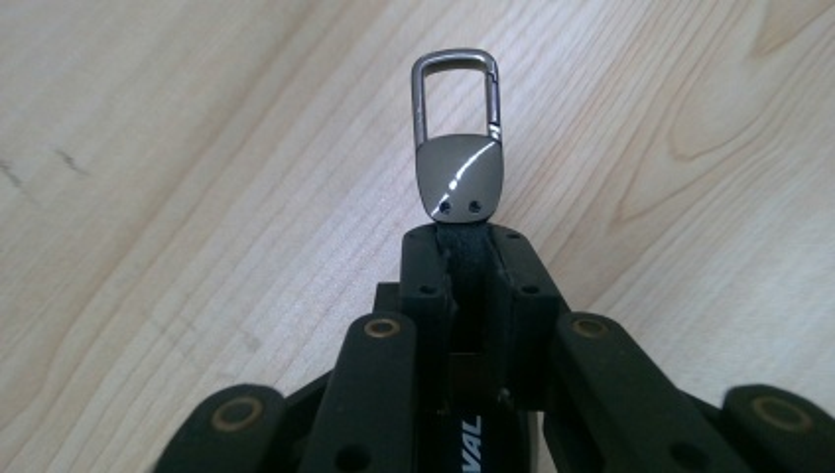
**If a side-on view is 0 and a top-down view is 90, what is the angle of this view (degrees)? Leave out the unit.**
84

